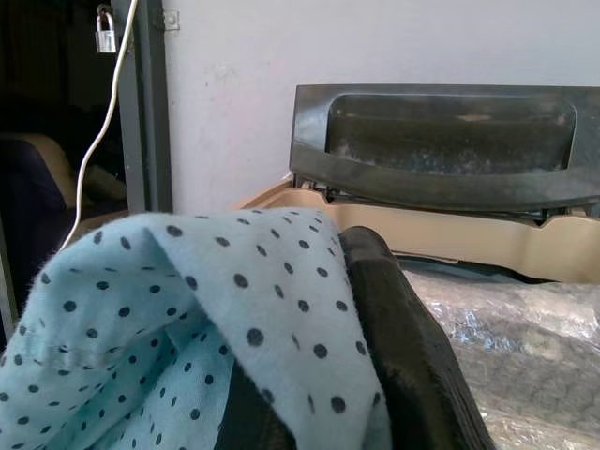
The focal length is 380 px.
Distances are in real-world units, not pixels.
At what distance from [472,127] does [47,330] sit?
565 millimetres

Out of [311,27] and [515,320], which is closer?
[515,320]

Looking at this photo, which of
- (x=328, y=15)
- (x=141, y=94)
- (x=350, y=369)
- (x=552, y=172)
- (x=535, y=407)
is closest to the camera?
(x=350, y=369)

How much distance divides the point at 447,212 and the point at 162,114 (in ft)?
2.112

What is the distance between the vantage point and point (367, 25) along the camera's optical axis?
681 millimetres

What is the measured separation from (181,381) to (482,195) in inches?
20.54

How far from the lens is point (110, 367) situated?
8.0cm

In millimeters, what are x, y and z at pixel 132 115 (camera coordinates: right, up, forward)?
(-369, 229, 828)

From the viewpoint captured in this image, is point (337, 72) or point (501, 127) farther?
point (337, 72)

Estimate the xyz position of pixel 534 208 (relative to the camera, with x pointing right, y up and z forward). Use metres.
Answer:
(0.312, 0.016, 0.507)

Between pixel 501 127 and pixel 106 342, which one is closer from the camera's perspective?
pixel 106 342

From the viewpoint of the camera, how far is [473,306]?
0.826ft

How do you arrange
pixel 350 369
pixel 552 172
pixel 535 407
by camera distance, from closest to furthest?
pixel 350 369 → pixel 535 407 → pixel 552 172

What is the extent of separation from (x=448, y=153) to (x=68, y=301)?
552 millimetres

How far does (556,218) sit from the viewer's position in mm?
495

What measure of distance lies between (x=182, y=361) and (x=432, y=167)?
1.719ft

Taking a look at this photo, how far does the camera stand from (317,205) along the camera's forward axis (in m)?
0.603

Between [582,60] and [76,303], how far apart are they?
0.778 metres

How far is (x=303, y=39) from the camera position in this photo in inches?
28.45

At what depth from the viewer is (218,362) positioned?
3.24 inches

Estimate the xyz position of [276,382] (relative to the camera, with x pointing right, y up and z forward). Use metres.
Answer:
(-0.004, -0.027, 0.063)

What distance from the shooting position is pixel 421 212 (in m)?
0.563

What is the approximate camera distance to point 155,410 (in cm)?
9.0
